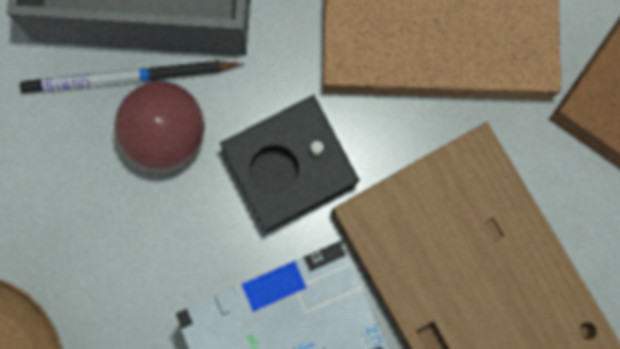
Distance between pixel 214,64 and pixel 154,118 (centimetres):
7.3
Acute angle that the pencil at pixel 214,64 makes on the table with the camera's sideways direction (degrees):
6
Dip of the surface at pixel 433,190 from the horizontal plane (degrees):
0
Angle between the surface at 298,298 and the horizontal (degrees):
0
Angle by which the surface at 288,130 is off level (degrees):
0
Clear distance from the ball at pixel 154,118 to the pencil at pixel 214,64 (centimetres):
1.4
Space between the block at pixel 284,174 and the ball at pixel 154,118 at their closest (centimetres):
1.1
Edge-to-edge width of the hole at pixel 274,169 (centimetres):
3.1
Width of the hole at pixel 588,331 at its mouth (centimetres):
1.1
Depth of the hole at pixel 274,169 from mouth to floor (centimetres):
2.4
